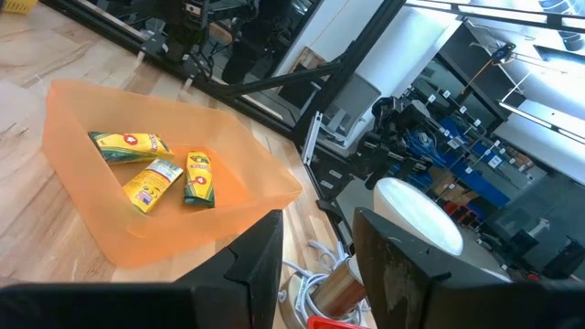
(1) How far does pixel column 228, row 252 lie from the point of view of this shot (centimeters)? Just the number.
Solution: 7
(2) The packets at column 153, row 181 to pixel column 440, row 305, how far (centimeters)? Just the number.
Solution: 32
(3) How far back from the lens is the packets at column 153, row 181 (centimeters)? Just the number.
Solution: 32
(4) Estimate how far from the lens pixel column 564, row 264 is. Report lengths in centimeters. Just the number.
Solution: 360
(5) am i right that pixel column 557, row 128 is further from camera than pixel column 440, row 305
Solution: Yes
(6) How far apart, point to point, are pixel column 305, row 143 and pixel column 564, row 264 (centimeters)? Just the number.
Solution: 451
